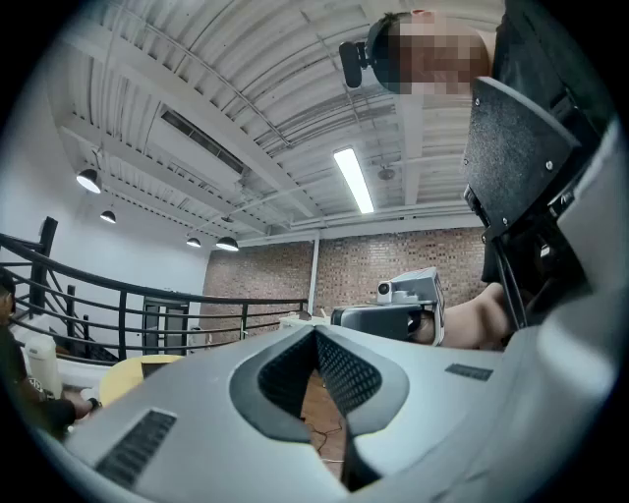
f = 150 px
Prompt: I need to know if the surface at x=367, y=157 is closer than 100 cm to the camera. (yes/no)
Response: no

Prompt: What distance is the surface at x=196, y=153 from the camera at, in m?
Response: 2.043 m

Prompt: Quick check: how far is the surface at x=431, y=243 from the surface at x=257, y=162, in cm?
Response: 464.3 cm

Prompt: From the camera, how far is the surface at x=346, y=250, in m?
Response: 4.525 m

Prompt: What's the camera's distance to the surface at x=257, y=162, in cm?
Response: 250.6 cm

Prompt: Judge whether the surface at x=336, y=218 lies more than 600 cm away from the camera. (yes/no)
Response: no

